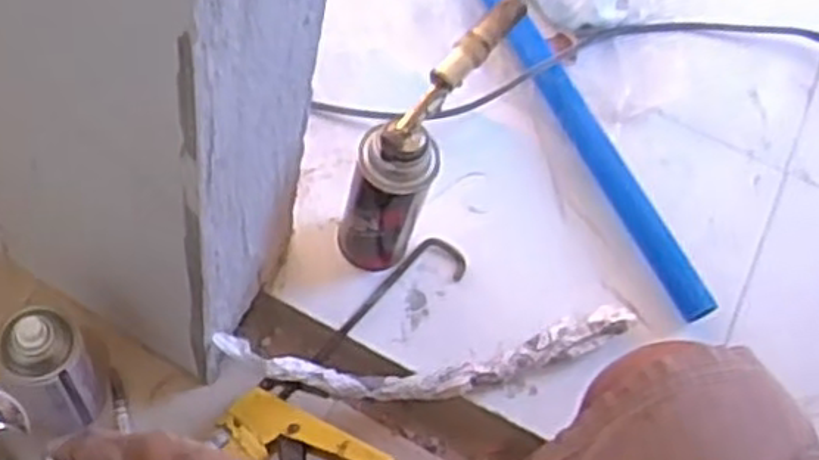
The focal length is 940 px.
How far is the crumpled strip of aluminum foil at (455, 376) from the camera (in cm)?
81.5
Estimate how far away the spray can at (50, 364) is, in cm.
76.9
